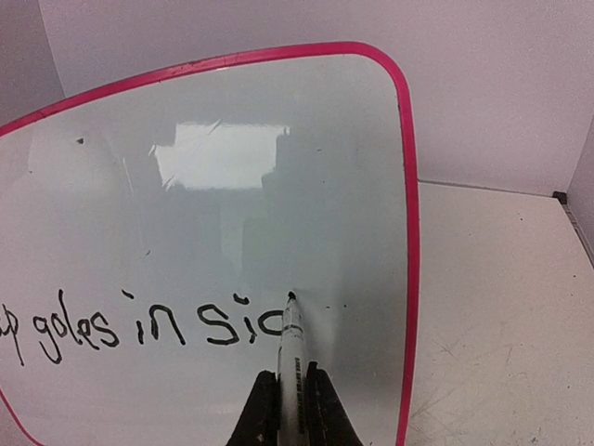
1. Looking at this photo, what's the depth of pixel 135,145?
137 mm
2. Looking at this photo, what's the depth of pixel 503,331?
279 mm
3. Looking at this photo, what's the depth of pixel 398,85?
129 mm
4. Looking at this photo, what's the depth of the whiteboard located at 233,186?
142 mm
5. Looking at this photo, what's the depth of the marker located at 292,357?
99 mm
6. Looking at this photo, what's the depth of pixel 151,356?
163 mm
